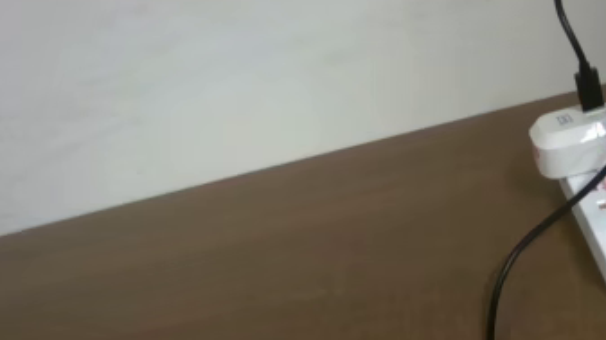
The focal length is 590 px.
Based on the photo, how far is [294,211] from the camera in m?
0.550

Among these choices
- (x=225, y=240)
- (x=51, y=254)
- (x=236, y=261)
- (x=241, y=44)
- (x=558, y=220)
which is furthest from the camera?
(x=51, y=254)

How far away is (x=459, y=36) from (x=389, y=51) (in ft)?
0.229

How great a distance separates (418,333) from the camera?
0.349 m

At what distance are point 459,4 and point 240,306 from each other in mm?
346

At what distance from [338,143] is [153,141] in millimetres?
206

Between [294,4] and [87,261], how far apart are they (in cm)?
32.9

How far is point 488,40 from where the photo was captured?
56.5 cm

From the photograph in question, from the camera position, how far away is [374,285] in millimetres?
407

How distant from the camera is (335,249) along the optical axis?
46.7 cm

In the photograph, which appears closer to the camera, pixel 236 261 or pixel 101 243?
pixel 236 261

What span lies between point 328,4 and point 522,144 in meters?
0.228

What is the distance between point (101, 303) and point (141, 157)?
0.681 feet

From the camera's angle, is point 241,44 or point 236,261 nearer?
point 236,261

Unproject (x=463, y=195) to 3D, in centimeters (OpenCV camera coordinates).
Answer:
(13.3, 2.1, 47.3)

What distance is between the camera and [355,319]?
38.2 cm

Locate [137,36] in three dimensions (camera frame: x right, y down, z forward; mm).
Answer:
(-165, -133, 619)

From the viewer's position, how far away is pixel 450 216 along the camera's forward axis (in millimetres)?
452

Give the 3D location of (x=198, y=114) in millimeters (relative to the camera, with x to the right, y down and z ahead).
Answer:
(-110, -59, 646)

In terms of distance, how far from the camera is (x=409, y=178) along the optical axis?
531mm

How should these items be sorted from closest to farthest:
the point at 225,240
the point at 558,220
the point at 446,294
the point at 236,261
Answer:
1. the point at 446,294
2. the point at 558,220
3. the point at 236,261
4. the point at 225,240

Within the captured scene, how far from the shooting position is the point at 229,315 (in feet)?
1.428
